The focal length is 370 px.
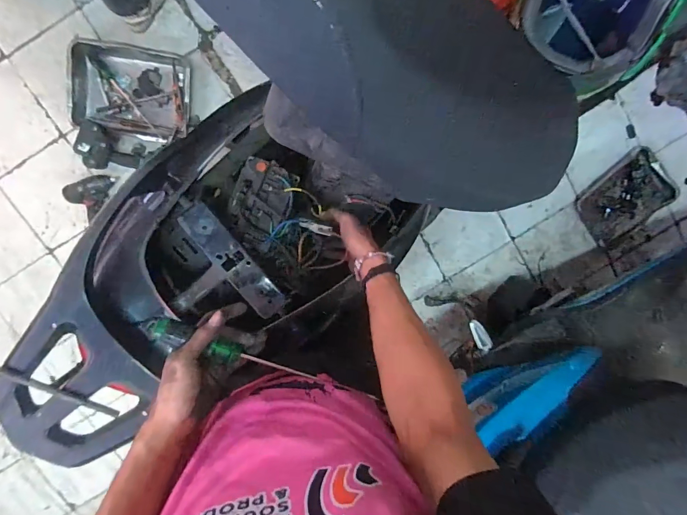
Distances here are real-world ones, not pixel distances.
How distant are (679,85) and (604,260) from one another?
0.715 m

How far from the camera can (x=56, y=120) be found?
1287 millimetres

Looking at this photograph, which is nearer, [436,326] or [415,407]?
[415,407]

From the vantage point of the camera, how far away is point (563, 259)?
4.931 ft

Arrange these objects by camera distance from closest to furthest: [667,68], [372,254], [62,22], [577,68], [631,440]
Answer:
[372,254], [577,68], [631,440], [62,22], [667,68]

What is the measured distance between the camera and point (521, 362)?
995 mm

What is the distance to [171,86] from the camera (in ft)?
4.207

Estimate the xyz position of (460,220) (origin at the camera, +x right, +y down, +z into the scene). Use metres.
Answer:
(0.459, -0.147, 1.461)

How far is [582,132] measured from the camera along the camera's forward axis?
4.938 feet

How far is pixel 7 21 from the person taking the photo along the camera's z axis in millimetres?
1253

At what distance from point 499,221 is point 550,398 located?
78.3 cm

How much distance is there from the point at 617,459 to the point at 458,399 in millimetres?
673

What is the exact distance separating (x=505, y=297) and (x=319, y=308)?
3.554ft

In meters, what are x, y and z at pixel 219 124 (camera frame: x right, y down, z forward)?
(-0.217, -0.232, 0.635)

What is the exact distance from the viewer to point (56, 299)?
50.8 centimetres

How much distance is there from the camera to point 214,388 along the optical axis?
18.37 inches

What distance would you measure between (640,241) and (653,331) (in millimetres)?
519

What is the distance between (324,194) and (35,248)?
4.316ft

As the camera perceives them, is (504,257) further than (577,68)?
Yes

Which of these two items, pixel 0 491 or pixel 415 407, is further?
pixel 0 491

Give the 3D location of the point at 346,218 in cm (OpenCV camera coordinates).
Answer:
(0.5, -6.3, 58.9)

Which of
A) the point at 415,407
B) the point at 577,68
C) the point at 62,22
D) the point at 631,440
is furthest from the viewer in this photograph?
the point at 62,22

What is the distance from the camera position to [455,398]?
410mm
